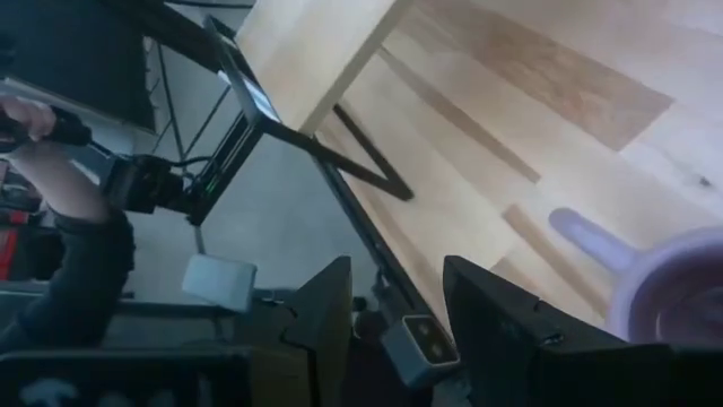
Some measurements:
Distance of the mug from the lens (m)? Leave out the unit.
0.144

How wide must the gripper open to fit around the handle at (591,237) (m)? Leave out the unit.
0.013

The handle at (591,237) — real length (m)? Leave out the unit.
0.046

Compute the depth of the handle at (591,237) in camera coordinates. I need it in m. Leave out the unit.
0.169

